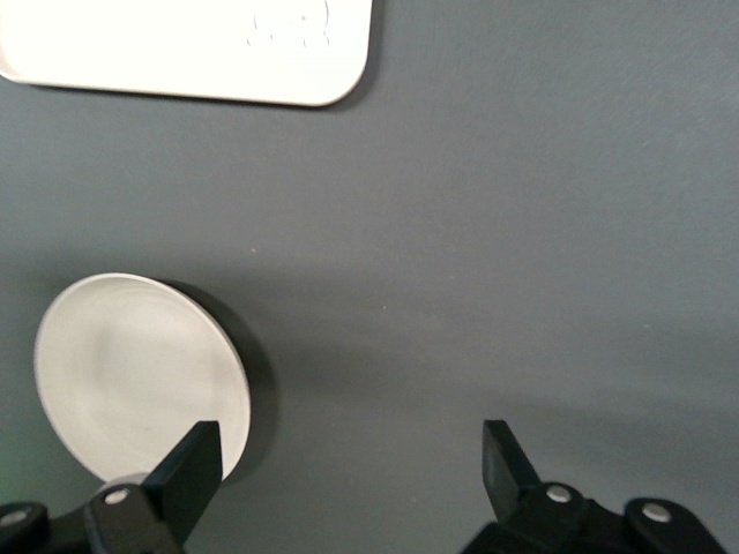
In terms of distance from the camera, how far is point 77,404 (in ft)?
1.299

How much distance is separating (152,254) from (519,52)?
0.305 metres

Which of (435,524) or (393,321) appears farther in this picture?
(435,524)

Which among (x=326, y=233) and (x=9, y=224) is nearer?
(x=326, y=233)

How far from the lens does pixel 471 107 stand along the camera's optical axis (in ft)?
0.935

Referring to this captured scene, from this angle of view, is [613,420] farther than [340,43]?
Yes

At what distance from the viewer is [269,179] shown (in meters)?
0.324

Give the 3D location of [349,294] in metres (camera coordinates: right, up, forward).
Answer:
(-0.017, -0.012, 0.331)

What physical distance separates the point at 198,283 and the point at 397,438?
0.657 feet

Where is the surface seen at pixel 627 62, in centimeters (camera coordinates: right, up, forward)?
(15.1, 12.8, 26.2)

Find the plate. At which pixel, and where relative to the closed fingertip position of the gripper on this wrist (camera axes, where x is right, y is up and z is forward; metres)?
(136, 372), offset (-0.192, -0.021, 0.219)

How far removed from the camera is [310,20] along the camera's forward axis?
11.40 inches

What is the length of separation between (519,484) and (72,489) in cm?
49.2

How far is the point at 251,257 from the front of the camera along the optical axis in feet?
1.119

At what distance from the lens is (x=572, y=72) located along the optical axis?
0.269 metres

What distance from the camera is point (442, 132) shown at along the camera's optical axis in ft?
0.958

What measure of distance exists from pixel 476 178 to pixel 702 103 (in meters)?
0.135

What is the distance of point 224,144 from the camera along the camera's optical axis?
32.5 centimetres
